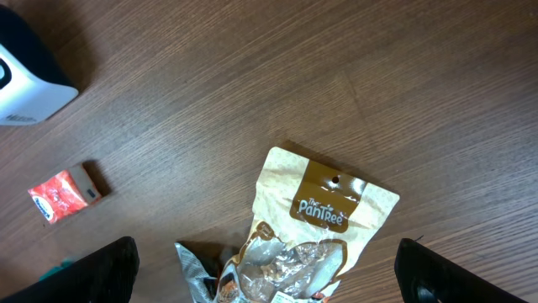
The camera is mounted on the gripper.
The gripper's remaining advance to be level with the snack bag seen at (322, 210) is 16.8 cm.
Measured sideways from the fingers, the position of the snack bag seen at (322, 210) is 5.9 cm right.
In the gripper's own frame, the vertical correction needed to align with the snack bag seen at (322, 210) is 10.9 cm down.
